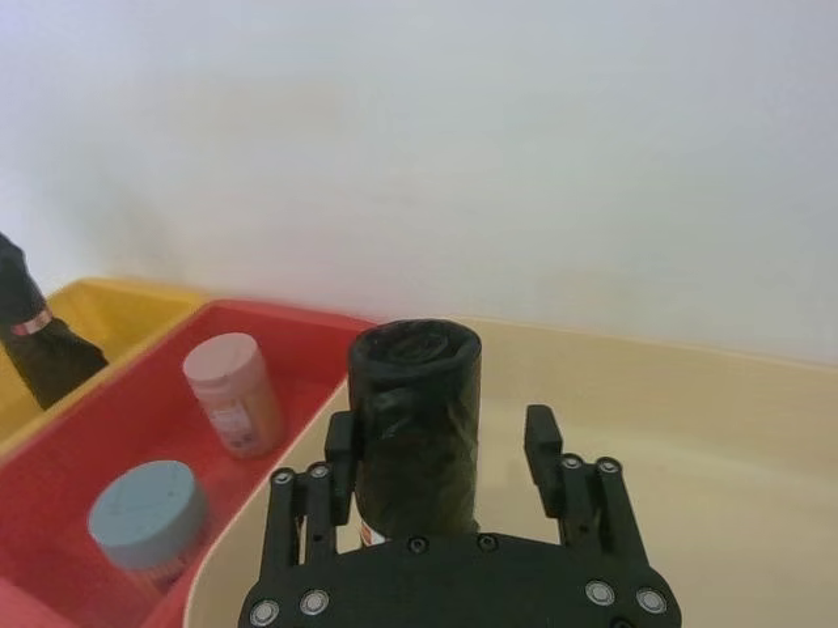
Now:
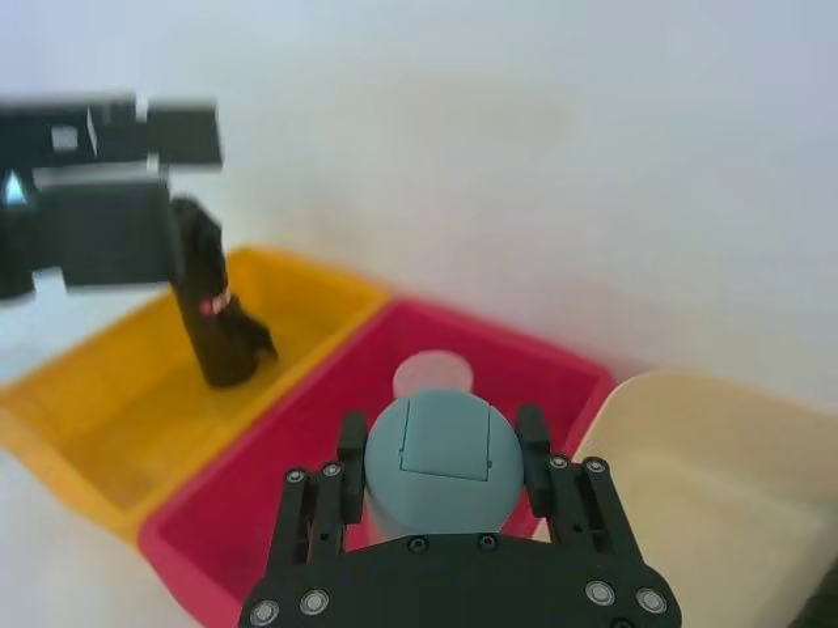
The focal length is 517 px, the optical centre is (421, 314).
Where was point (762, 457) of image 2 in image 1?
[528, 379]
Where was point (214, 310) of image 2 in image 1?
[28, 331]
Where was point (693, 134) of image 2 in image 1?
[379, 101]
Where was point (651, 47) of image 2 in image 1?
[326, 36]
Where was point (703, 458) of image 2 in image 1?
[487, 392]
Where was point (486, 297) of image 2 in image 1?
[292, 285]
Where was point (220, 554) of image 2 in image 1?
[25, 552]
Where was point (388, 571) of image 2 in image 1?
on the gripper
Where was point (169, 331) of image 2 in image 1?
[1, 365]
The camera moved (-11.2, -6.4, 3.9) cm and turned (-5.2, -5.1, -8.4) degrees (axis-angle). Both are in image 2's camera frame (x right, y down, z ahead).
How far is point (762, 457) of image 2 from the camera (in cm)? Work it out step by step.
In image 1: (528, 379)
Lens distortion: small
Without the rotation = (528, 379) rotated by (5.2, 5.1, 8.4) degrees = (568, 351)
Shift in x = 568 − 762 = -194 px
Pixels from centre = 568 − 421 = 147 px
Depth = (focal length × move right − pixels from centre × move ahead) ÷ shift = (517 × (-11.2) − 147 × 3.9) ÷ (-194) = (-5790.4 − 573.3) ÷ (-194) = -6363.7 ÷ (-194) = 32.8 cm
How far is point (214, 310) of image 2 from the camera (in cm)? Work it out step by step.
In image 1: (28, 331)
Lens distortion: small
Without the rotation = (28, 331) rotated by (5.2, 5.1, 8.4) degrees = (99, 233)
Shift in x = 99 − 214 = -115 px
Pixels from centre = 99 − 421 = -322 px
Depth = (focal length × move right − pixels from centre × move ahead) ÷ shift = (517 × (-11.2) − (-322) × 3.9) ÷ (-115) = (-5790.4 − (-1255.8)) ÷ (-115) = -4534.6 ÷ (-115) = 39.4 cm
